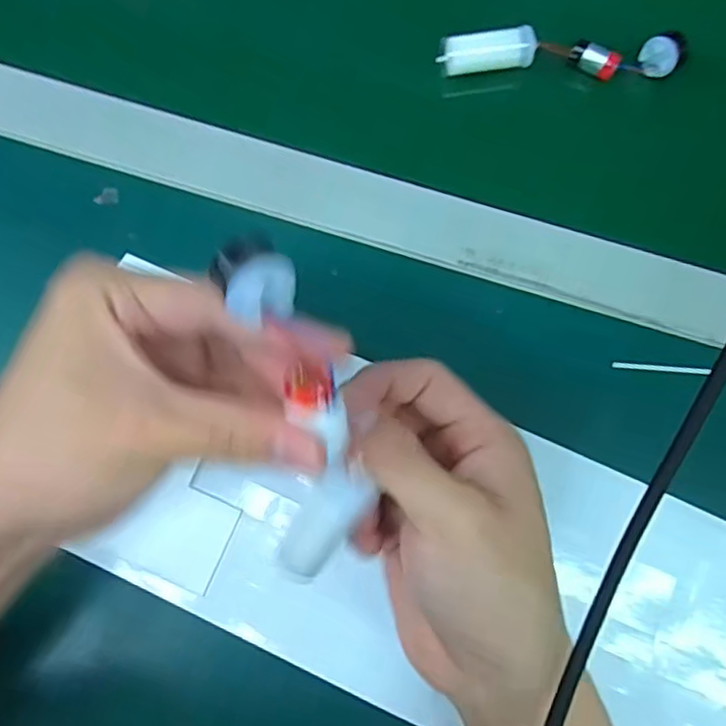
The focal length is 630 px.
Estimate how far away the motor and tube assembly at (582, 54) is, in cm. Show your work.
Endpoints: (439, 49), (684, 57)
True size ≈ 14.1 cm
Size in the image = √((684 - 439)² + (57 - 49)²) = 245 px
Depth = focal length · true size / size in the image = 630 · 14.1 / 245 = 36.3 cm
